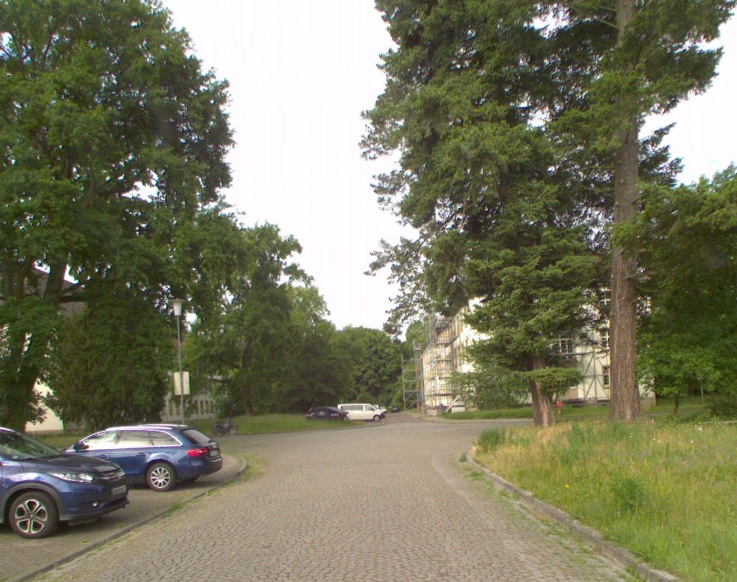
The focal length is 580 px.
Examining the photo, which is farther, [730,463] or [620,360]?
[620,360]

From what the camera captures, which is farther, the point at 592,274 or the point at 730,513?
the point at 592,274

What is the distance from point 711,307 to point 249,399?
51797 mm

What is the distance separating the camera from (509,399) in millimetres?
47087

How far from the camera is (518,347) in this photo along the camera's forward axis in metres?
19.6

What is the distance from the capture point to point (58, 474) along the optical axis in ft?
25.5

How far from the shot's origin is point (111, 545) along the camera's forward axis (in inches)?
279

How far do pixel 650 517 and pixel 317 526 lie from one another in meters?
4.02

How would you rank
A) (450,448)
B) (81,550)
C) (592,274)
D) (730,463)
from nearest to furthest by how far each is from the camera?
(81,550) → (730,463) → (450,448) → (592,274)

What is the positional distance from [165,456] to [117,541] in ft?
16.3

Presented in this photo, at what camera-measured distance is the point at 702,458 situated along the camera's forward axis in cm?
833

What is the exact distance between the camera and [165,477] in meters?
12.1

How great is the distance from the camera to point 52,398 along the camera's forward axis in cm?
4593

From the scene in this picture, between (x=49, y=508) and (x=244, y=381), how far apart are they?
53952mm

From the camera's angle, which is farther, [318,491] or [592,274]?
[592,274]

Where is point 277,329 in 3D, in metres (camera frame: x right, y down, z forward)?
(-10.85, 4.77, 69.54)

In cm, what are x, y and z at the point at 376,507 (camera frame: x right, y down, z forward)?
(13, 323, 837)

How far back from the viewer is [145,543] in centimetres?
689

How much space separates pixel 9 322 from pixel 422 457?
20081 mm

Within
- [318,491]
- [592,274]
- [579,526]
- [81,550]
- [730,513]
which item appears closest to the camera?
[730,513]

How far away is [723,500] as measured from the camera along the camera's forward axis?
5.72 meters

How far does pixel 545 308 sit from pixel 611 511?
13635mm

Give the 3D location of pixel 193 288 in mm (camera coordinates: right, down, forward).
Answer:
(-9263, -5, 31210)
